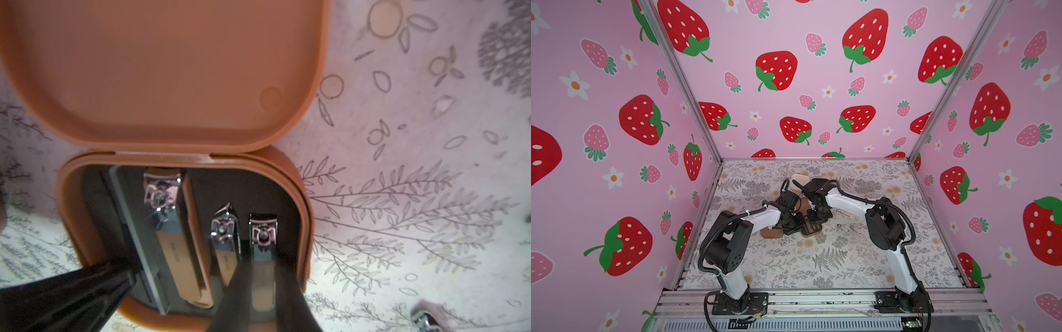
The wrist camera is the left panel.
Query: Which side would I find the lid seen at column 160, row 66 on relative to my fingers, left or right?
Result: left
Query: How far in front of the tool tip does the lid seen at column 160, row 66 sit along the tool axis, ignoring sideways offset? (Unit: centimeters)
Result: about 1.0 centimeters
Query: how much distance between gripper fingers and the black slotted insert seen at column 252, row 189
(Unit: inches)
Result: about 1.7 inches
